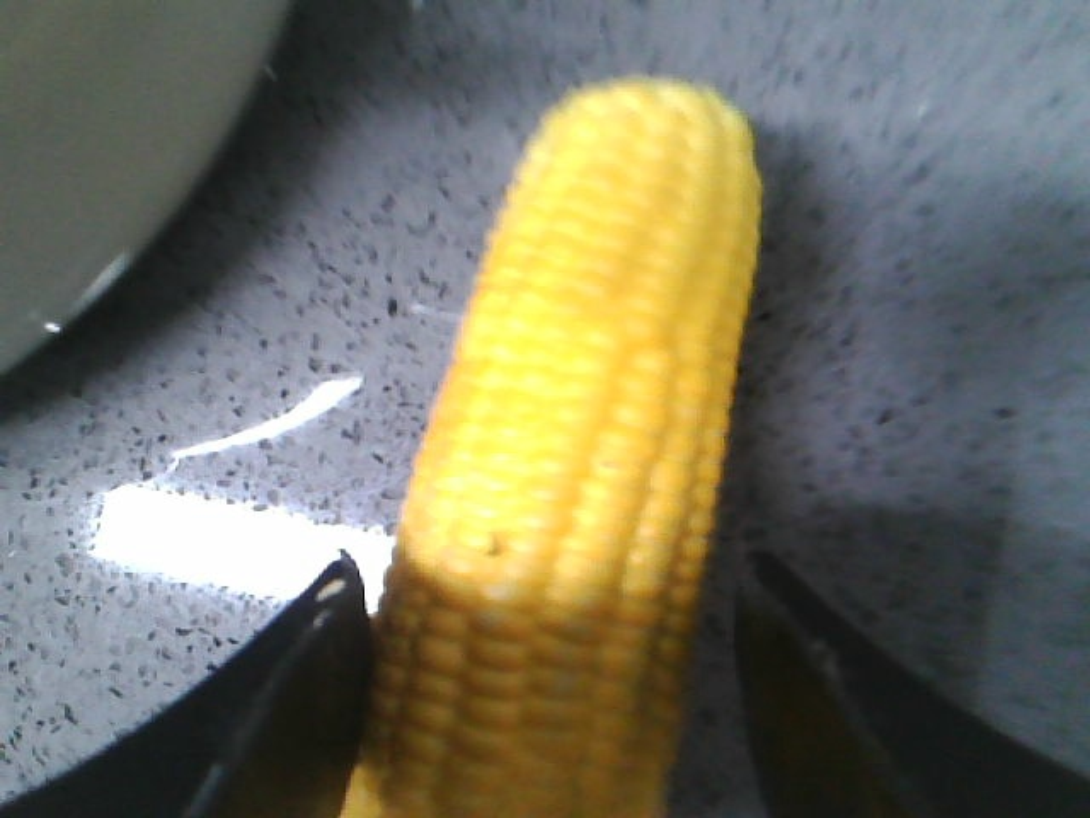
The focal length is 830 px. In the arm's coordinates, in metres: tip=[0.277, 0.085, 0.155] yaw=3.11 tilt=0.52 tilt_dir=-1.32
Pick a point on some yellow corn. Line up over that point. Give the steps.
Yellow corn: pixel (535, 621)
Going straight down, the gripper lands at: (556, 617)
Gap right in the image ≈ -0.001 m
Gap up in the image ≈ 0.001 m
Image right, in the arm's axes = (cos(yaw), sin(yaw)) = (cos(3.11), sin(3.11)) = (-1.000, 0.032)
Image up, in the arm's axes = (-sin(yaw), cos(yaw)) = (-0.032, -1.000)
Move = gap right · image right + gap up · image up = -0.001 · (-1.000, 0.032) + 0.001 · (-0.032, -1.000) = (0.001, -0.001) m
Target = tip + move = (0.277, 0.085) + (0.001, -0.001) = (0.278, 0.084) m
Length of the move = √(0.001² + (-0.001)²) = 0.001 m
Lined up already (within 0.02 m)? 0.001 < 0.02, so yes
